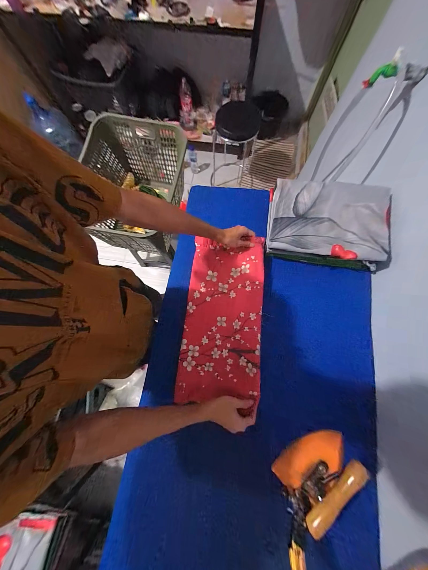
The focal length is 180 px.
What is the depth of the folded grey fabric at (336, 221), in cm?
55.0
